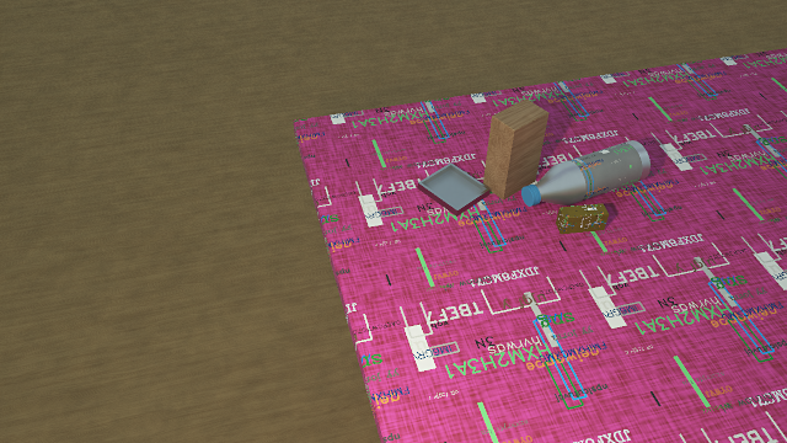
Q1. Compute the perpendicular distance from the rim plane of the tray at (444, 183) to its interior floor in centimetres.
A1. 0.8

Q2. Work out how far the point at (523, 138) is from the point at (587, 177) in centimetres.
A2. 11.2

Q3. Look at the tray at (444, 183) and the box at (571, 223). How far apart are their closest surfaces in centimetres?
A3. 10.9

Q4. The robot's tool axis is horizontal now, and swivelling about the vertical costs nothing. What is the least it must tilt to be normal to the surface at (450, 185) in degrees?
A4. 90

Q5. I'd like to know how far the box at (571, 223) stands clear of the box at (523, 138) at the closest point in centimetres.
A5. 8.2

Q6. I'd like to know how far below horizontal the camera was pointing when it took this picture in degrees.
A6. 44

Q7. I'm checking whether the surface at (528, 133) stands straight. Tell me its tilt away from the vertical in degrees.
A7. 0

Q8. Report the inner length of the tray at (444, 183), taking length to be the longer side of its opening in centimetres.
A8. 7.5

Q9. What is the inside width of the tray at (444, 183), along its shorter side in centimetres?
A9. 6.4

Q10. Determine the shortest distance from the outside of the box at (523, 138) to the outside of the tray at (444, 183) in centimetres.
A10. 0.7

